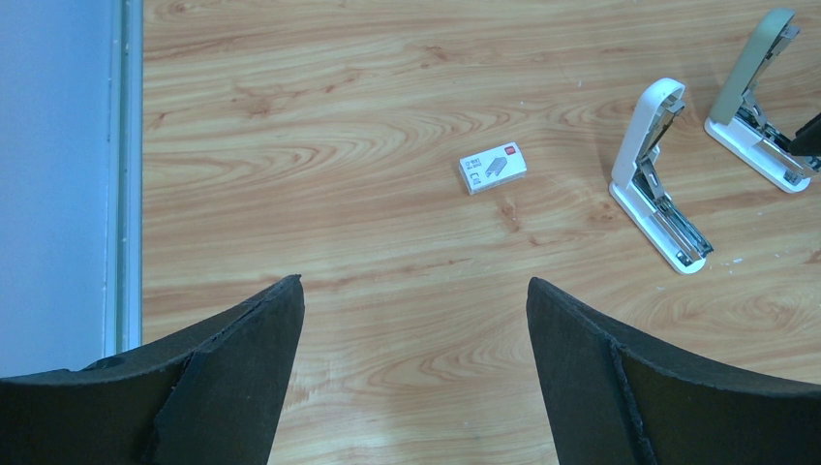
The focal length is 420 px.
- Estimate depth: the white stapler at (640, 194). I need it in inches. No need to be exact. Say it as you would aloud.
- fourteen inches
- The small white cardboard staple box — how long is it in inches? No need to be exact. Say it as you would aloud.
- two inches
